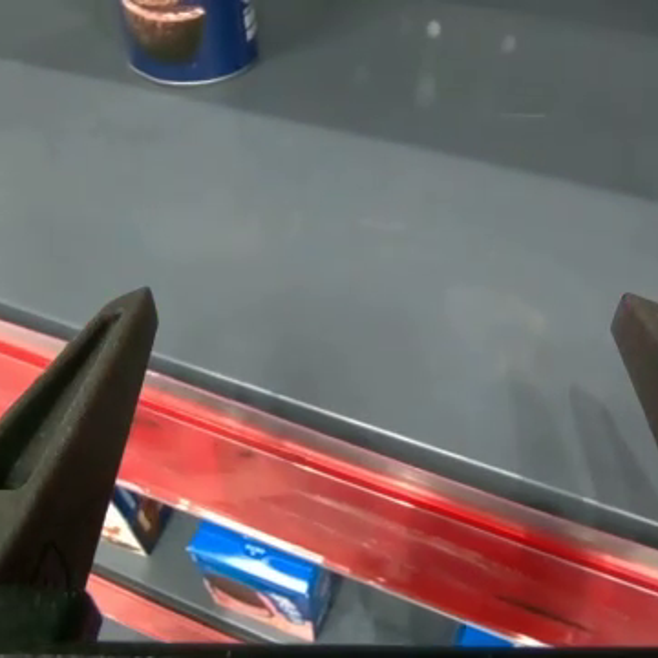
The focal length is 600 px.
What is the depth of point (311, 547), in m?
0.177
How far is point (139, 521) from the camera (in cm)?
52.7
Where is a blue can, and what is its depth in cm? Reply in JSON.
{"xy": [189, 35], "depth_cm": 25.4}
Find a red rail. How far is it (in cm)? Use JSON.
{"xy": [525, 574], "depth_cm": 15.3}
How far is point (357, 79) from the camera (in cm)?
27.1
